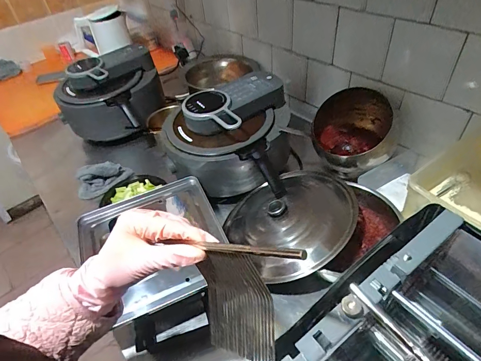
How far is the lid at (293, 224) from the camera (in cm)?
69.6
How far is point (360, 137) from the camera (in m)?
0.735
